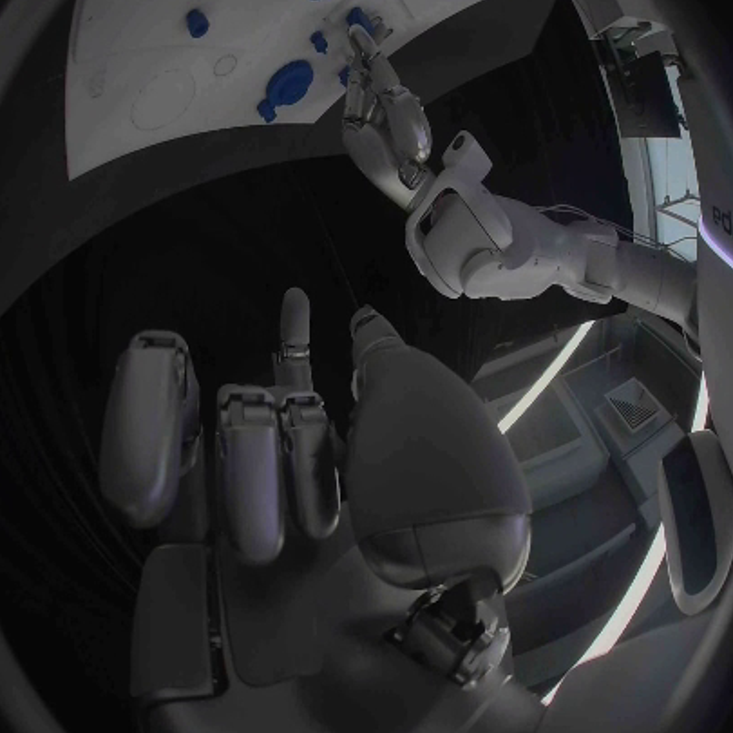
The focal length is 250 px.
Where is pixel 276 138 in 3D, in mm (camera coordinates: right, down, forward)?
(-147, -314, 324)

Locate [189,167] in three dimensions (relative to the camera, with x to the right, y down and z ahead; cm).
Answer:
(-23.5, -21.9, 22.8)

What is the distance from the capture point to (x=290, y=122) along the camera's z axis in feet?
0.989

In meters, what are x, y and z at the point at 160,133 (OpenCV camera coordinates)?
(-0.196, -0.185, 0.137)

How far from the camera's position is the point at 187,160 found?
0.695 feet

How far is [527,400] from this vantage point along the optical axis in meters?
1.603

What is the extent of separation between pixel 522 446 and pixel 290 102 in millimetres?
2672

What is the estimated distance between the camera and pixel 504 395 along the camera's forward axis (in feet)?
7.808

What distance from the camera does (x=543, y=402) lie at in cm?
217.4

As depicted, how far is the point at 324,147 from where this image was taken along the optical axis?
1.629ft

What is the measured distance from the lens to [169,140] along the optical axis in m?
0.158

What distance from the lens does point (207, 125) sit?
18.2 centimetres

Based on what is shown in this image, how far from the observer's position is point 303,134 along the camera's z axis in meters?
0.374
